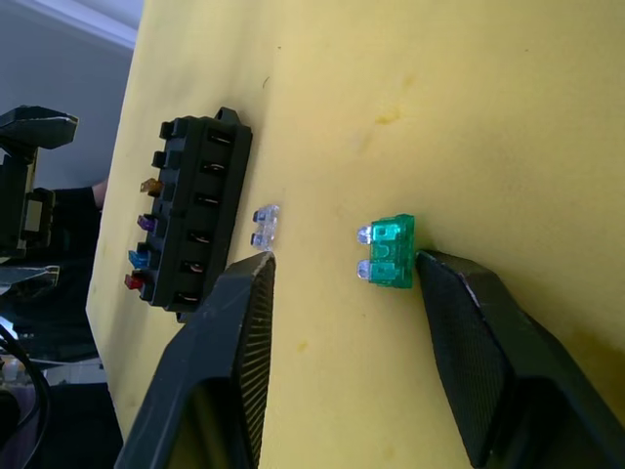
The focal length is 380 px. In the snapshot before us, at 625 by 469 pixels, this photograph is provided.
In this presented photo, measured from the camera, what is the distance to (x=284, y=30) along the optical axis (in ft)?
0.555

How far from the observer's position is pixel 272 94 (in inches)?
6.71

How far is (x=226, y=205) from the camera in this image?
0.589 feet

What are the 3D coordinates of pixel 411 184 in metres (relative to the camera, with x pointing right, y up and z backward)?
(0.027, 0.013, -0.104)

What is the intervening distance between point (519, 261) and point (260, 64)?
0.501ft

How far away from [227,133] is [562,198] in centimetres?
14.1

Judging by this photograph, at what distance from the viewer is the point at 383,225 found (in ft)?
0.324

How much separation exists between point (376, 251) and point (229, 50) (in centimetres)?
17.2

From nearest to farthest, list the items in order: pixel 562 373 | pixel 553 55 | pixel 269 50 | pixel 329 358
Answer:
pixel 562 373 < pixel 553 55 < pixel 329 358 < pixel 269 50

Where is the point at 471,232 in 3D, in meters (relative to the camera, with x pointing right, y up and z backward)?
(0.037, 0.000, -0.089)

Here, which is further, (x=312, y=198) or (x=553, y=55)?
(x=312, y=198)

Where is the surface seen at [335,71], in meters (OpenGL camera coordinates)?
(0.008, 0.057, -0.135)

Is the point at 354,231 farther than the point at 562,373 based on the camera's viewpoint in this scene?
Yes

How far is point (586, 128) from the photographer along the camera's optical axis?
0.071 metres

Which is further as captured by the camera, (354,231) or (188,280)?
(188,280)

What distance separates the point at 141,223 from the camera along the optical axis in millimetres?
189

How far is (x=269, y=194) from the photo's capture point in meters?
0.163

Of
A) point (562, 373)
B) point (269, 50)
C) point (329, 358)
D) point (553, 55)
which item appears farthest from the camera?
point (269, 50)

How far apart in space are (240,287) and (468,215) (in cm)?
5.5

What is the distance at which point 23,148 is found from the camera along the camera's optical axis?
8.46 inches

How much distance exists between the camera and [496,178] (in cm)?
8.5

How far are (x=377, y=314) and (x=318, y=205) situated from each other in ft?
0.147
